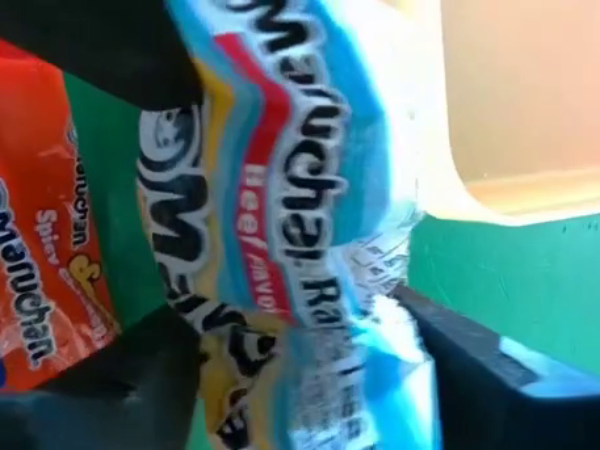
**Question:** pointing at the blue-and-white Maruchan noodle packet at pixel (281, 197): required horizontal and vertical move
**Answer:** Left: 0.8 centimeters; up: 3.9 centimeters.

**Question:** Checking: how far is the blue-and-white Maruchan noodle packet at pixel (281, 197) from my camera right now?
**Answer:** 6.3 centimeters.

